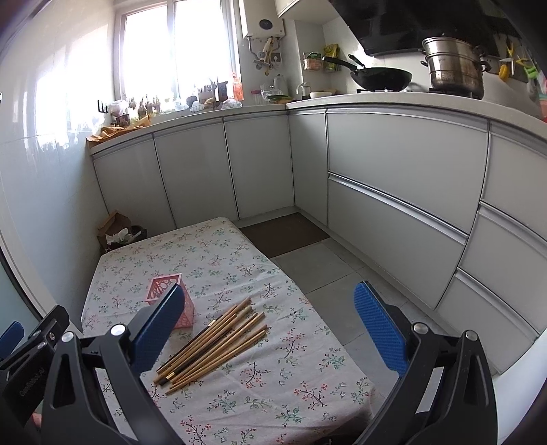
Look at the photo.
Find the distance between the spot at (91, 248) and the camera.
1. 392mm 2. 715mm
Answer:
2.
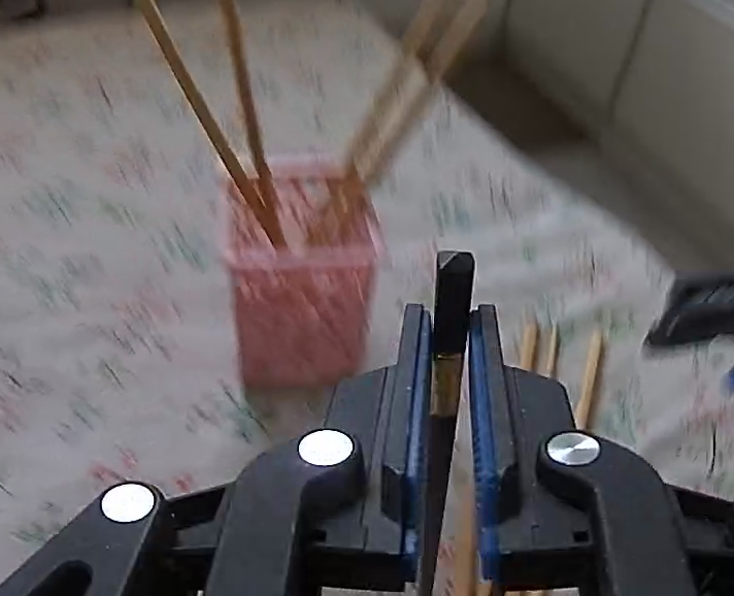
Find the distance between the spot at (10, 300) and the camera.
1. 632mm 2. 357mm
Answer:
2.
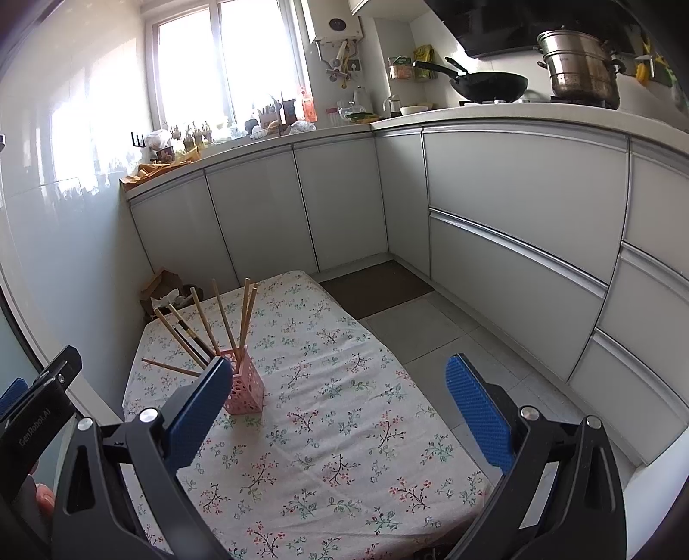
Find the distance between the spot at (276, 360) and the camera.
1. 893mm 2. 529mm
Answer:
2.
